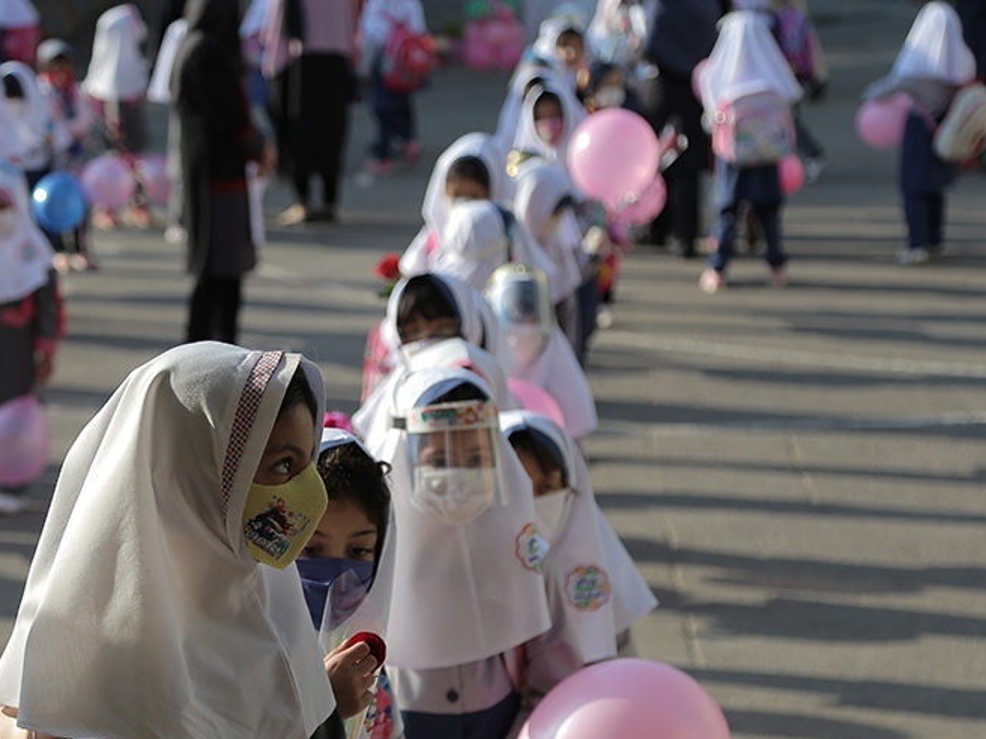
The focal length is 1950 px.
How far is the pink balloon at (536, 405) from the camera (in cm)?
625.0
